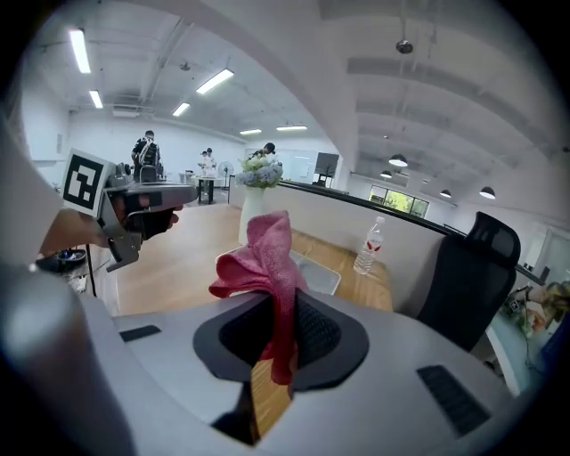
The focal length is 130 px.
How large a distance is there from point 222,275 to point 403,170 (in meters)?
6.721

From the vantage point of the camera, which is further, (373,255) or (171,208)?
(373,255)

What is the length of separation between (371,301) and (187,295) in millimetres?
517

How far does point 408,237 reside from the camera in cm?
49.4

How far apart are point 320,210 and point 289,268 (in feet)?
2.120

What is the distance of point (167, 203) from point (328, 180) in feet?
16.743

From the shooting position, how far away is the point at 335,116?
2.119m

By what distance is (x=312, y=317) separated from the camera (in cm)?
7.5

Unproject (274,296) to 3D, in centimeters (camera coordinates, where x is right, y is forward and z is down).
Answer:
(-0.8, 9.5, 5.4)

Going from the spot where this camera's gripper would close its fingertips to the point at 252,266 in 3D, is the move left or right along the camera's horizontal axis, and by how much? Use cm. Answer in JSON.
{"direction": "left", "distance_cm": 2.0}

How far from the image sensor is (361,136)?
3.861 m

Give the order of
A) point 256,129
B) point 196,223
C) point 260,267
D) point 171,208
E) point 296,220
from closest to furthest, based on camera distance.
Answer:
1. point 260,267
2. point 171,208
3. point 196,223
4. point 296,220
5. point 256,129

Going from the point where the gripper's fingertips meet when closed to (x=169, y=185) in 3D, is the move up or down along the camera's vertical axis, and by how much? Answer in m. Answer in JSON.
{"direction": "up", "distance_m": 0.108}

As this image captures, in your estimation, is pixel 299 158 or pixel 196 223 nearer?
pixel 196 223

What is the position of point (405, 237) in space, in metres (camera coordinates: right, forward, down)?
(0.552, 0.500, 0.057)

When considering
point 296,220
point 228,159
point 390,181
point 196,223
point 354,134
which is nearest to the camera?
point 196,223

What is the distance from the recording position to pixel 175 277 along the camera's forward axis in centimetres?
29.7

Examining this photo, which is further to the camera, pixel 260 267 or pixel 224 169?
pixel 224 169

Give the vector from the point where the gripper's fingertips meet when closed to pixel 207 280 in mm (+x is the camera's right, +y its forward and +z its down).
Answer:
(-208, 215, 100)

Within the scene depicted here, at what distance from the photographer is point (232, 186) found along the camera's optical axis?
105.8cm

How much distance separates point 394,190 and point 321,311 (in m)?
6.390

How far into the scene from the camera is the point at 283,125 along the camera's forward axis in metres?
4.662

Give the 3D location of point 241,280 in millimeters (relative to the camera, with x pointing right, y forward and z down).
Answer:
(-36, 103, 45)

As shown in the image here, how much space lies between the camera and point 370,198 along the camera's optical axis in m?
4.907

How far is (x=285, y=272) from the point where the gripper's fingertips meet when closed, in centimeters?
1.9

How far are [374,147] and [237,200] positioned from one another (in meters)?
5.538

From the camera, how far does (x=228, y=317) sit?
61mm
